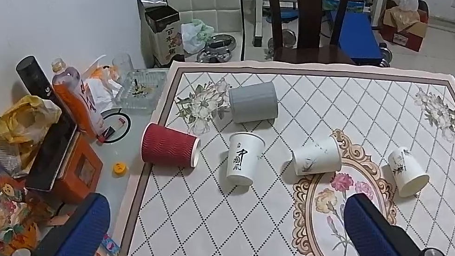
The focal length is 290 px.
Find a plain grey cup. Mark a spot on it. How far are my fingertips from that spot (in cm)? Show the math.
Where the fingertips would meet: at (224, 185), depth ≈ 13.1 cm
Plain grey cup: at (252, 103), depth ≈ 60.8 cm
Ahead = object depth - fingertip depth = 60.8 - 13.1 = 47.7 cm
Right of the fingertips ≈ 5.9 cm
Down from the fingertips ≈ -5.2 cm
Straight-line distance = sqrt(ahead^2 + right^2 + down^2) = sqrt(47.7^2 + 5.9^2 + (-5.2)^2) = 48.3 cm
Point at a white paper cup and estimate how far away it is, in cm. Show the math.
Location: (247, 147)
Opposite edges: (242, 185), (248, 133)
Size in pixels = sqrt((248 - 242)^2 + (185 - 133)^2) = 52 px
Real size ≈ 10.0 cm
Distance = focal length * real size / size in pixels = 290 * 10.0 / 52 = 55.8 cm
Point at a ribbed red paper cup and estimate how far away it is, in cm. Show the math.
Location: (170, 147)
Opposite edges: (142, 141), (199, 152)
Size in pixels = sqrt((199 - 142)^2 + (152 - 141)^2) = 58 px
Real size ≈ 11.5 cm
Distance = focal length * real size / size in pixels = 290 * 11.5 / 58 = 57.5 cm
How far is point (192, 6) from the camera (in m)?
1.415
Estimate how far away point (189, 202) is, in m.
0.534
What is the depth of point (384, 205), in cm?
48.0
